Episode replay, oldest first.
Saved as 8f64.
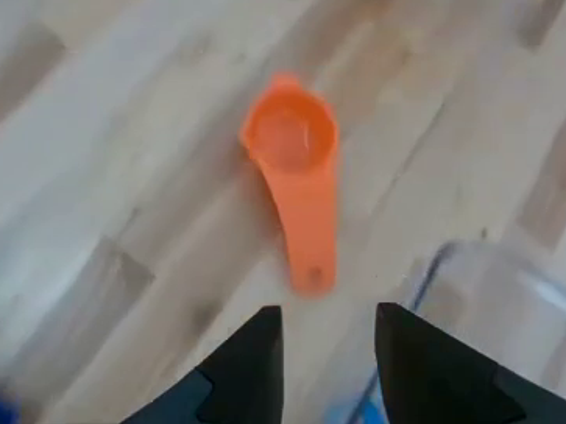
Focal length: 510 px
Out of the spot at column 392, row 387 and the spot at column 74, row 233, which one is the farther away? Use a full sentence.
In this photo, of the spot at column 392, row 387 and the spot at column 74, row 233, the more distant one is the spot at column 74, row 233.
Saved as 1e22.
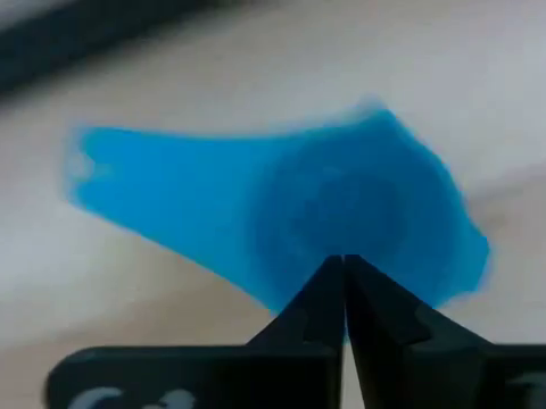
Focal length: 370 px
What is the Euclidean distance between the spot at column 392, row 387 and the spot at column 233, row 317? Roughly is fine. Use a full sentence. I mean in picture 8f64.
The distance from the spot at column 392, row 387 to the spot at column 233, row 317 is 221 millimetres.
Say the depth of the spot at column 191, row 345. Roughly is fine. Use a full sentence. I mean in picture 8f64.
The spot at column 191, row 345 sits 293 millimetres from the camera.
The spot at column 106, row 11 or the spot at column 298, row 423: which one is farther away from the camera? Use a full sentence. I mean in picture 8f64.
Between the spot at column 106, row 11 and the spot at column 298, row 423, the one lying at greater depth is the spot at column 106, row 11.
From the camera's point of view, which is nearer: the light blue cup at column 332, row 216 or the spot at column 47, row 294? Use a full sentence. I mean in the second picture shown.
Comparing the light blue cup at column 332, row 216 with the spot at column 47, row 294, the nearer to the camera is the light blue cup at column 332, row 216.
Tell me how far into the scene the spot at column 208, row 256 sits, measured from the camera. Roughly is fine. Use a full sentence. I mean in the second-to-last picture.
From where the picture was taken, the spot at column 208, row 256 is about 312 millimetres away.
